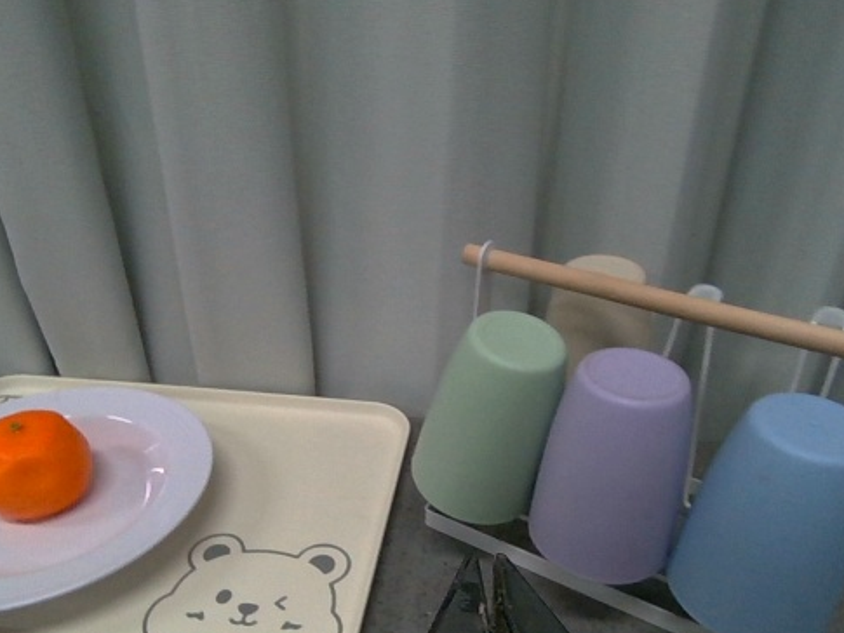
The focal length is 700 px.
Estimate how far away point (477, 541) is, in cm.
46.2
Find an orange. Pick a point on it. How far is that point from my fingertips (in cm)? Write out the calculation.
Where the fingertips would meet: at (465, 572), depth ≈ 10.0 cm
Orange: at (30, 461), depth ≈ 44.6 cm
Ahead = object depth - fingertip depth = 44.6 - 10.0 = 34.6 cm
Right of the fingertips ≈ -25.5 cm
Down from the fingertips ≈ 0.6 cm
Total distance = √(ahead² + right² + down²) = √(34.6² + (-25.5)² + 0.6²) = 43.0 cm
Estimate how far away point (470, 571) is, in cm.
9.8
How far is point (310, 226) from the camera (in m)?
0.52
